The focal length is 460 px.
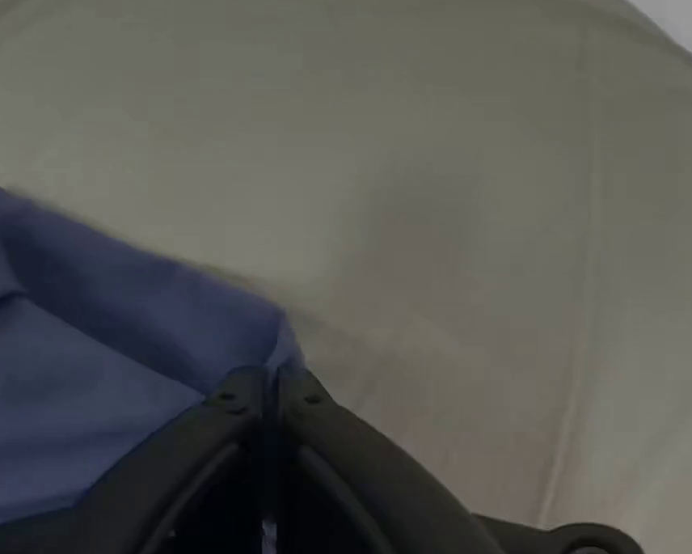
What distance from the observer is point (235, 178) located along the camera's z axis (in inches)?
6.57

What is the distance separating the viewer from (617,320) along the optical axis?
0.193 meters

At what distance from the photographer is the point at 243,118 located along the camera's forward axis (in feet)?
0.586

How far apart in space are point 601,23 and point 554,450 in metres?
0.350

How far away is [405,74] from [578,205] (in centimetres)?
11.0

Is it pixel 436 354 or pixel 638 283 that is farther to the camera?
pixel 638 283

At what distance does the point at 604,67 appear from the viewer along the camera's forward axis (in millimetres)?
286

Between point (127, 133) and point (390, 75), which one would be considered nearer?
point (127, 133)

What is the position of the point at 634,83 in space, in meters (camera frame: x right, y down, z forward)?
(0.228, -0.132, 0.291)

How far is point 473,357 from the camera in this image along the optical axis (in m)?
0.167

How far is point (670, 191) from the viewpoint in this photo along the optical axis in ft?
0.809

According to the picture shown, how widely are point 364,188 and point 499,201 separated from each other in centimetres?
6.4

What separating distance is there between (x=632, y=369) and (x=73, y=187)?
0.245 m

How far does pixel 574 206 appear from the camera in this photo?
0.212 metres

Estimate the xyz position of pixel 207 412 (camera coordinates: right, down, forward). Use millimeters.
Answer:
(-27, 29, 90)

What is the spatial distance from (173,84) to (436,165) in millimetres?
122

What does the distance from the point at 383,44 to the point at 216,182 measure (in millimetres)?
127

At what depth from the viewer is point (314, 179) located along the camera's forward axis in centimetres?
17.7

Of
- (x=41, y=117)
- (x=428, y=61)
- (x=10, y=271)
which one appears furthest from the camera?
(x=428, y=61)

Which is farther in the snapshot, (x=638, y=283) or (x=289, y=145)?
(x=638, y=283)

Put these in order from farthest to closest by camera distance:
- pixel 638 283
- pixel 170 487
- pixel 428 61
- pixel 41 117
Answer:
pixel 428 61 > pixel 638 283 > pixel 41 117 > pixel 170 487

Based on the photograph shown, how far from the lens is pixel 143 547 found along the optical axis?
0.176 feet

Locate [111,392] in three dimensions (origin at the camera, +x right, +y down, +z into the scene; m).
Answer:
(-0.067, 0.037, 0.122)
